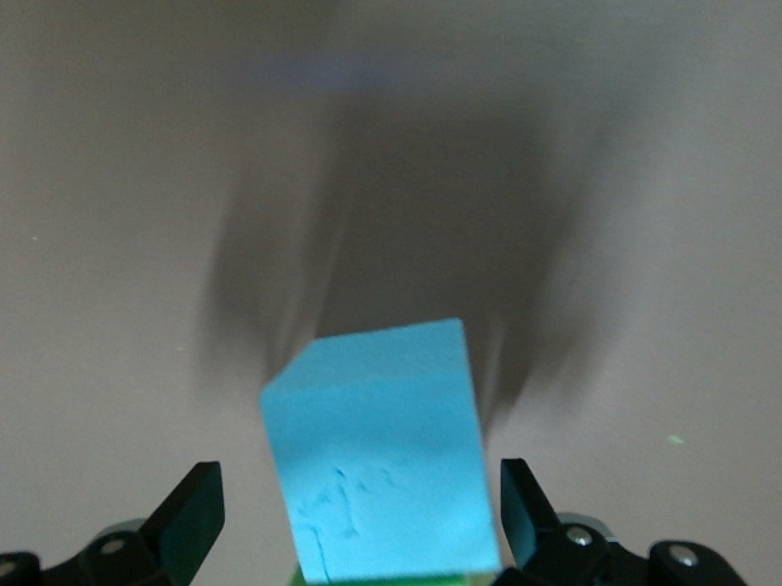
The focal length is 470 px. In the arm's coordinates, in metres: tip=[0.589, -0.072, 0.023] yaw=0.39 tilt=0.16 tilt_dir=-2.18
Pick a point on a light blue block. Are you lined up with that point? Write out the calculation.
Light blue block: pixel (370, 415)
Spot straight below the gripper: (362, 466)
Offset right in the image ≈ 0.009 m
Offset up in the image ≈ 0.034 m
Image right, in the arm's axes = (cos(yaw), sin(yaw)) = (cos(0.39), sin(0.39)) = (0.925, 0.380)
Image up, in the arm's axes = (-sin(yaw), cos(yaw)) = (-0.380, 0.925)
Move = offset right × image right + offset up × image up = 0.009 × (0.925, 0.380) + 0.034 × (-0.380, 0.925) = (-0.005, 0.035) m
Target = tip + move = (0.589, -0.072) + (-0.005, 0.035) = (0.584, -0.037) m
Length of the move = √((-0.005)² + 0.035²) = 0.035 m
Lined up (within 0.02 m)? 0.035 ≥ 0.02, so no
